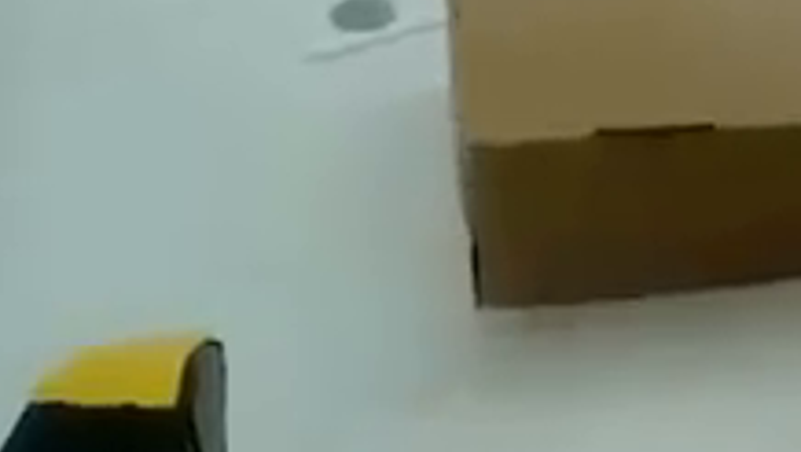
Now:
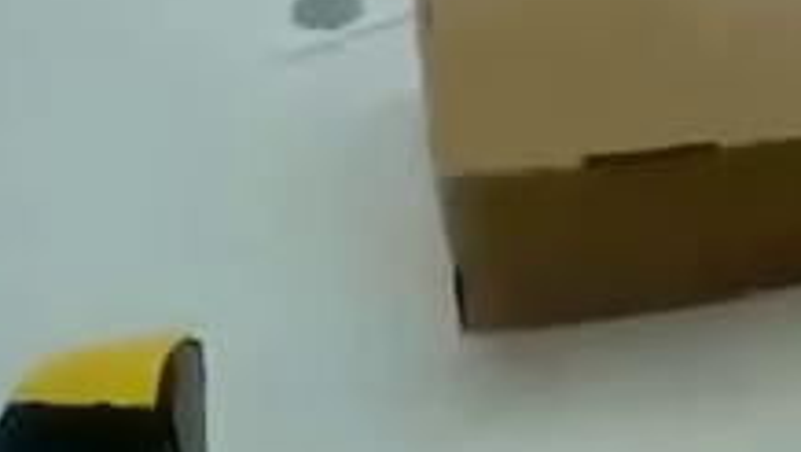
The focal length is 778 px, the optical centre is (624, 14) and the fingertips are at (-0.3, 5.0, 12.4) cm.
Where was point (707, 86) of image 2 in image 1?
[719, 77]
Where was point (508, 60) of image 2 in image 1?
[536, 51]
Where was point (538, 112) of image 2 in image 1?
[554, 93]
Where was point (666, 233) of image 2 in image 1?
[675, 213]
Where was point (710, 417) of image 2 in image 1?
[717, 395]
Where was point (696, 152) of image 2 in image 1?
[696, 131]
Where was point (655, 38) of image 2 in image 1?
[669, 34]
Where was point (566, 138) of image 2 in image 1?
[579, 116]
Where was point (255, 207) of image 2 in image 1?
[286, 193]
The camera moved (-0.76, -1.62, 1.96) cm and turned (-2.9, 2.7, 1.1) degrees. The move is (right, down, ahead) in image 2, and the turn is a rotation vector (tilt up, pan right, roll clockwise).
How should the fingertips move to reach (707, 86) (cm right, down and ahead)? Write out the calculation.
Same point in image 1: (719, 77)
Lens distortion: small
Without the rotation = (719, 77) rotated by (2.9, -2.7, -1.1) degrees = (683, 36)
Shift in y = 36 − 86 = -50 px
Pixels from centre = 36 − 14 = 22 px
Depth = (focal length × move down − pixels from centre × move ahead) ÷ shift = (778 × (-1.62) − 22 × 1.96) ÷ (-50) = (-1260.36 − 43.12) ÷ (-50) = -1303.48 ÷ (-50) = 26.1 cm
Right of the camera = (x − centre x) × depth ÷ focal length = (707 − 624) × 26.1 ÷ 778 = 2.8 cm
Down from the camera = (y − centre y) × depth ÷ focal length = (86 − 14) × 26.1 ÷ 778 = 2.4 cm
Offset = (right, down, depth) − fingertips = (2.8, 2.4, 26.1) − (-0.3, 5.0, 12.4) = (3.1, -2.6, 13.7) cm
Is that point where the fingertips would close? no
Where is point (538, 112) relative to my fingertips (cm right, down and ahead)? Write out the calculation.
Same point in image 1: (554, 93)
Lens distortion: small
Without the rotation = (554, 93) rotated by (2.9, -2.7, -1.1) degrees = (518, 55)
Shift in y = 55 − 112 = -57 px
Pixels from centre = 55 − 14 = 41 px
Depth = (focal length × move down − pixels from centre × move ahead) ÷ shift = (778 × (-1.62) − 41 × 1.96) ÷ (-57) = (-1260.36 − 80.36) ÷ (-57) = -1340.72 ÷ (-57) = 23.5 cm
Right of the camera = (x − centre x) × depth ÷ focal length = (538 − 624) × 23.5 ÷ 778 = -2.6 cm
Down from the camera = (y − centre y) × depth ÷ focal length = (112 − 14) × 23.5 ÷ 778 = 3.0 cm
Offset = (right, down, depth) − fingertips = (-2.6, 3.0, 23.5) − (-0.3, 5.0, 12.4) = (-2.3, -2.0, 11.1) cm
Is that point where the fingertips would close? no
